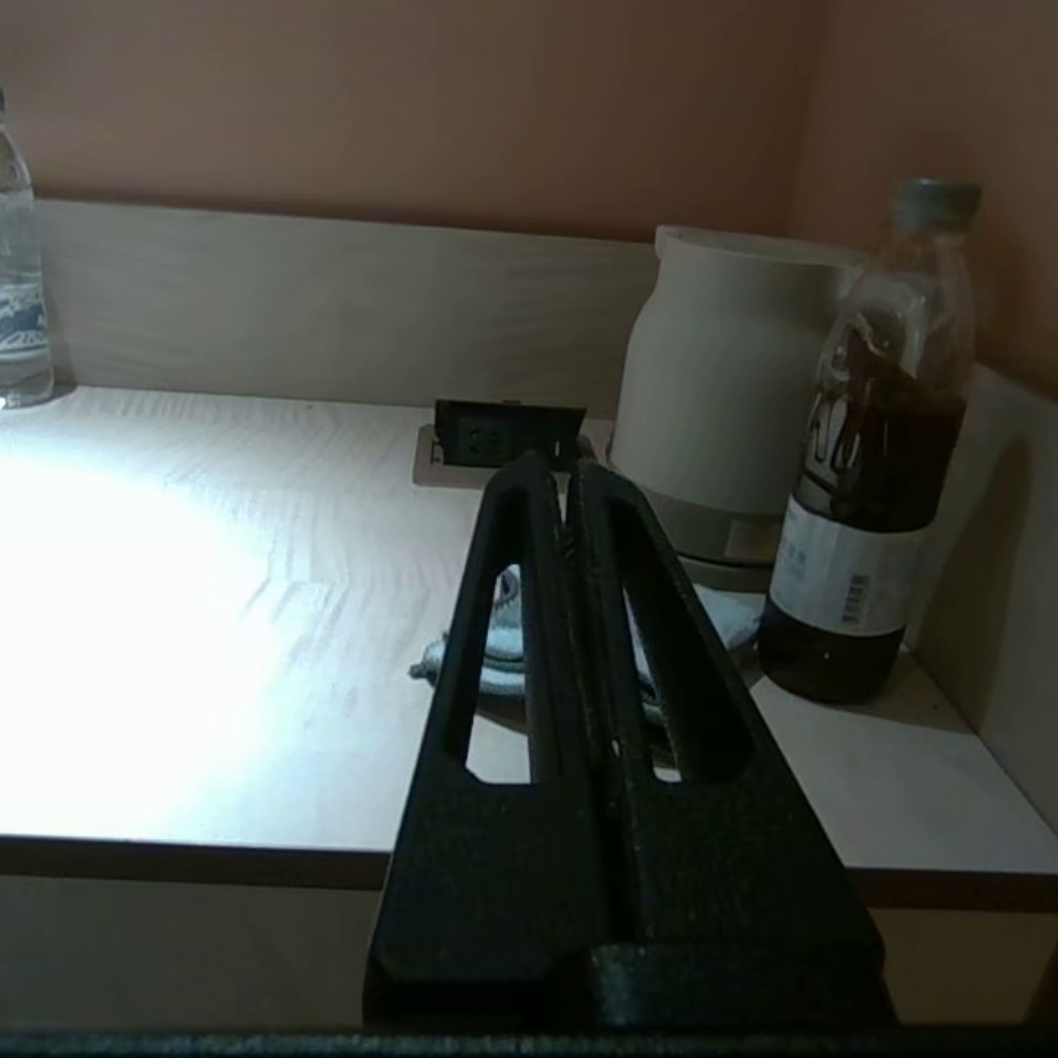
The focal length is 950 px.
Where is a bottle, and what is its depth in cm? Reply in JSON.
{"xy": [898, 347], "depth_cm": 38.3}
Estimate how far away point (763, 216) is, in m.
0.766
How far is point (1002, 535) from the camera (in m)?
0.423
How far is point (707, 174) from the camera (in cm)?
75.3
